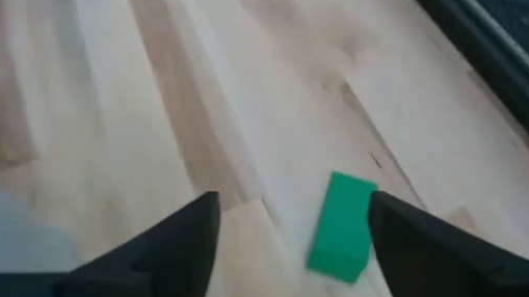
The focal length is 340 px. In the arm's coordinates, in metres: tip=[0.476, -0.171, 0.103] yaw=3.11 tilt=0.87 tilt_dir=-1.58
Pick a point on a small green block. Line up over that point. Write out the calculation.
Small green block: pixel (342, 224)
Spot straight below the gripper: (285, 263)
Offset right in the picture ≈ 0.033 m
Offset up in the picture ≈ 0.019 m
Picture right, in the arm's axes = (cos(yaw), sin(yaw)) = (cos(3.11), sin(3.11)) = (-1.000, 0.032)
Picture up, in the arm's axes = (-sin(yaw), cos(yaw)) = (-0.032, -1.000)
Move = offset right × picture right + offset up × picture up = 0.033 × (-1.000, 0.032) + 0.019 × (-0.032, -1.000) = (-0.034, -0.018) m
Target = tip + move = (0.476, -0.171) + (-0.034, -0.018) = (0.442, -0.189) m
Length of the move = √((-0.034)² + (-0.018)²) = 0.038 m
Lined up before moving (within 0.02 m)? 0.038 ≥ 0.02, so no
